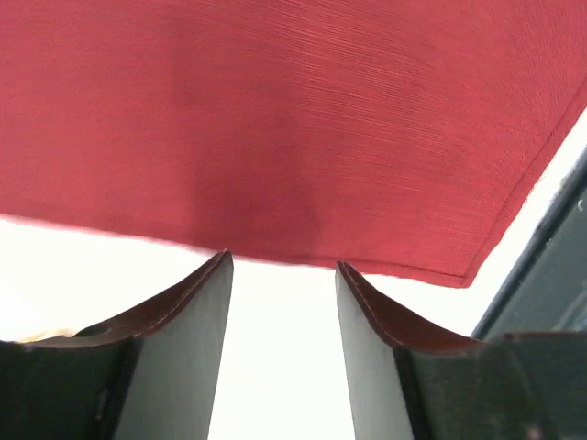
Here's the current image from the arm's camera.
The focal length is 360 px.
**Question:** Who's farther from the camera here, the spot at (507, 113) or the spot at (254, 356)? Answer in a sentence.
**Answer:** The spot at (254, 356), it's more distant.

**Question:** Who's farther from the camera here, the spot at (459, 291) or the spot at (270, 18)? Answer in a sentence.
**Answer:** The spot at (459, 291), it's more distant.

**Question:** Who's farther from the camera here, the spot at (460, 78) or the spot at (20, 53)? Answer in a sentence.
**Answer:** The spot at (460, 78), it's more distant.

